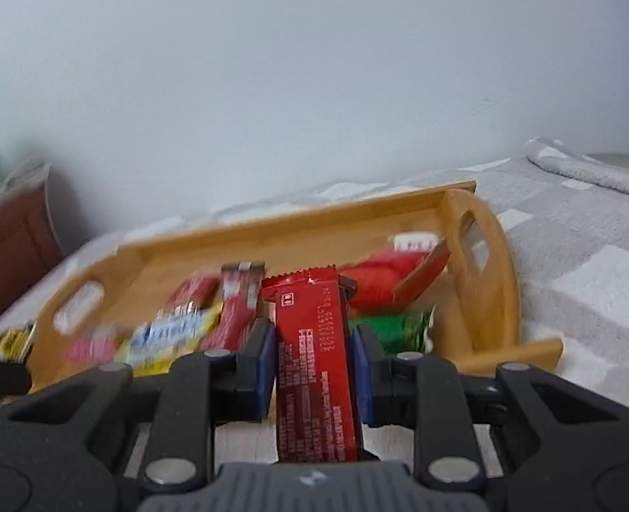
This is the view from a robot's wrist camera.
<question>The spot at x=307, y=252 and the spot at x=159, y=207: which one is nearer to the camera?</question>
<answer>Of the two, the spot at x=307, y=252 and the spot at x=159, y=207, the one nearest the camera is the spot at x=307, y=252.</answer>
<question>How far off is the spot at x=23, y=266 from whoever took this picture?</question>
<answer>Measured from the camera, the spot at x=23, y=266 is 63.9 centimeters away.</answer>
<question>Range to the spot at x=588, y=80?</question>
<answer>In this image, the depth of the spot at x=588, y=80 is roughly 56.4 centimeters.</answer>
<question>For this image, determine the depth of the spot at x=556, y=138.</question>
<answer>Looking through the camera, the spot at x=556, y=138 is about 61.0 centimeters away.</answer>
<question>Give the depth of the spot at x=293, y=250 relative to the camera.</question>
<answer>The range from the camera to the spot at x=293, y=250 is 43.6 centimeters.</answer>
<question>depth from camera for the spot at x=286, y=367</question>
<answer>From the lens, the spot at x=286, y=367 is about 12.3 centimeters away.</answer>
